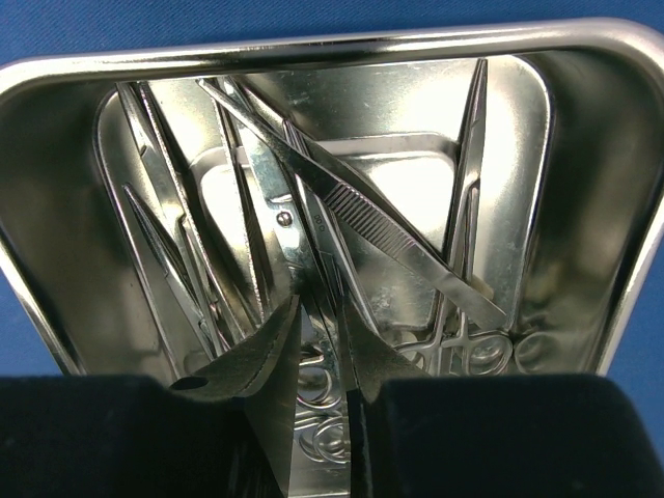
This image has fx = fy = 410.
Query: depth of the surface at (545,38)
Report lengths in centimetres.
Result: about 8.1 centimetres
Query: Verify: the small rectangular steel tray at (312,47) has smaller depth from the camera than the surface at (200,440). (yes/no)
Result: no
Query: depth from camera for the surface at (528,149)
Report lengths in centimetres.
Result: about 12.8 centimetres
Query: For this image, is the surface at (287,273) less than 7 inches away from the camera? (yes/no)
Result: yes
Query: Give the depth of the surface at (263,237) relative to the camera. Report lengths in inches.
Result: about 5.5 inches
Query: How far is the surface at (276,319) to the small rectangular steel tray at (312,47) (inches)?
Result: about 2.8 inches
